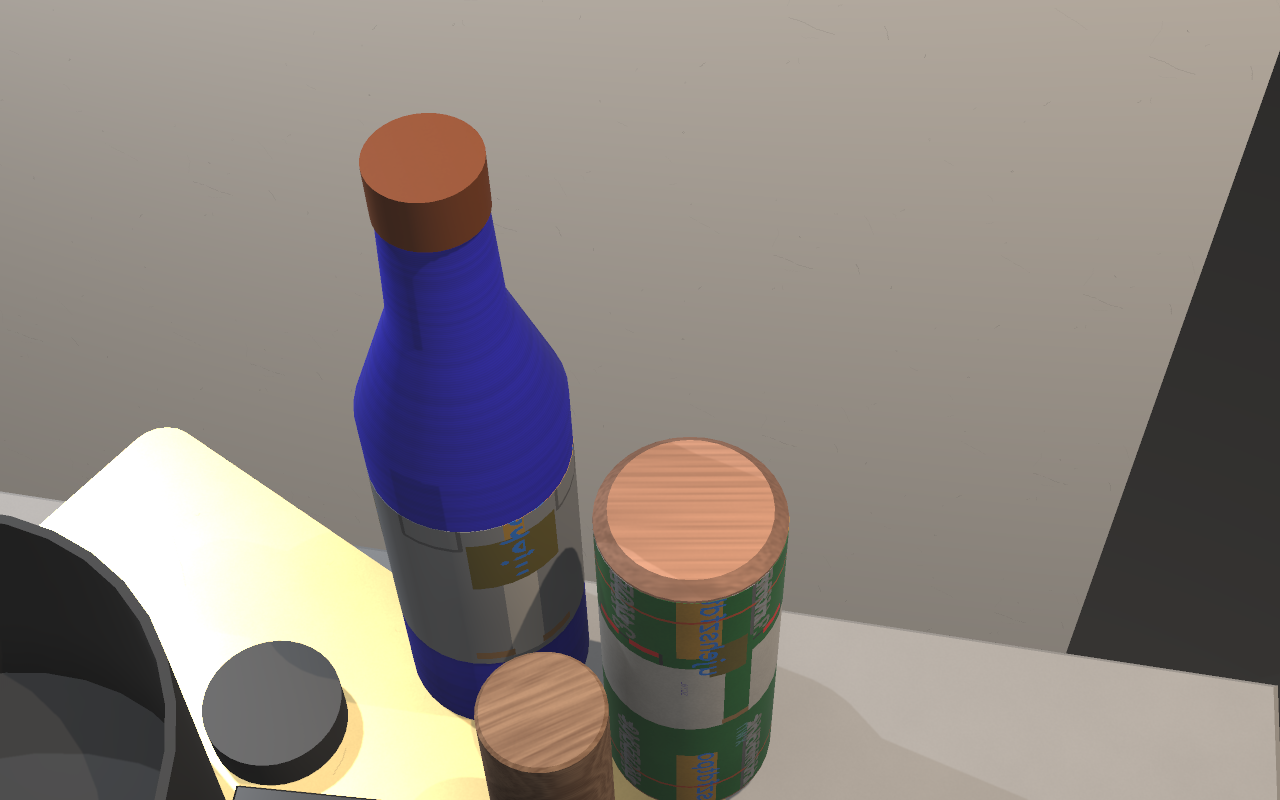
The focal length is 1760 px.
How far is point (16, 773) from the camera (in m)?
0.569
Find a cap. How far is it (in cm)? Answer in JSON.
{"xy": [275, 712], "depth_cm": 56.9}
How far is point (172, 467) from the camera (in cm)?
64.6
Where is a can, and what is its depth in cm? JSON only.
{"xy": [690, 614], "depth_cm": 46.3}
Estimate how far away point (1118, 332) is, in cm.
93.7
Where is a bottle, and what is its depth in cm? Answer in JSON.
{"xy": [464, 423], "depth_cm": 46.1}
